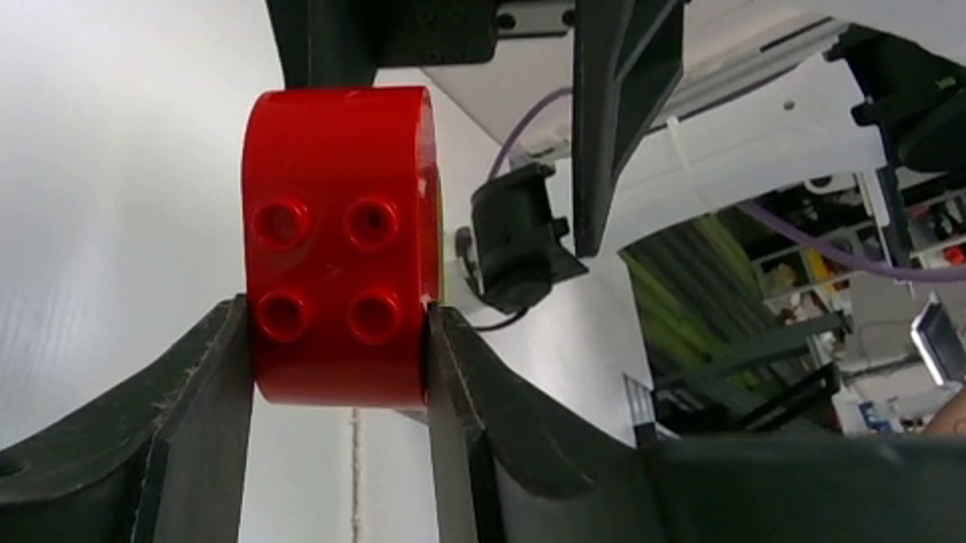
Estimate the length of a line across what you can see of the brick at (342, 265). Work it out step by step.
Physical span ≈ 5.8 cm
Endpoints: (336, 88), (348, 405)
Span in pixels = √((348 - 336)² + (405 - 88)²) = 317 px
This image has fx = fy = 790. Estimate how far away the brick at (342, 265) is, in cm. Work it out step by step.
Distance from the camera = focal length × physical span / span in pixels = 790 × 5.8 / 317 = 14.5 cm
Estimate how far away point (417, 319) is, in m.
0.13
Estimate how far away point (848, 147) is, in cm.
44.4
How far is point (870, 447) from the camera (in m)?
0.03
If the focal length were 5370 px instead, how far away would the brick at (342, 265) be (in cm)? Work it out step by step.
Distance from the camera = focal length × physical span / span in pixels = 5370 × 5.8 / 317 = 98.3 cm
